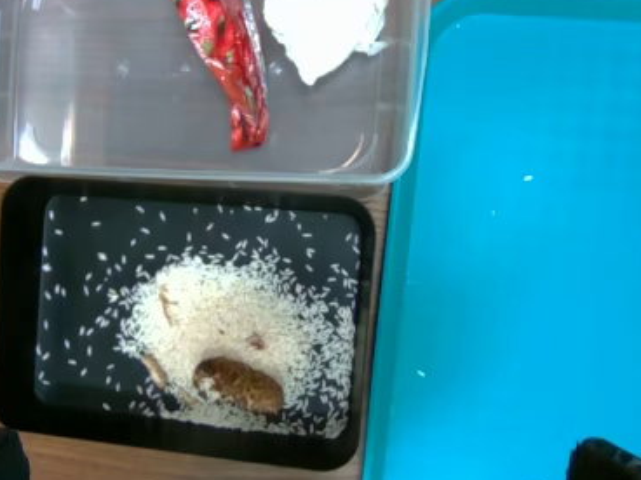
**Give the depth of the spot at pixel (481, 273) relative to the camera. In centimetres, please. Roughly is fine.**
About 40 cm from the camera.

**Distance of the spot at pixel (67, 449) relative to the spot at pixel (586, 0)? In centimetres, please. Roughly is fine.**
That's roughly 50 cm.

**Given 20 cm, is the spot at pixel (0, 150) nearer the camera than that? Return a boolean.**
False

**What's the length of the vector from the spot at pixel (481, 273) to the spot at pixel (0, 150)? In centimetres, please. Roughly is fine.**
About 37 cm.

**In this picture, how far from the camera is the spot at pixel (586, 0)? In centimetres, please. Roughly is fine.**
39 cm.

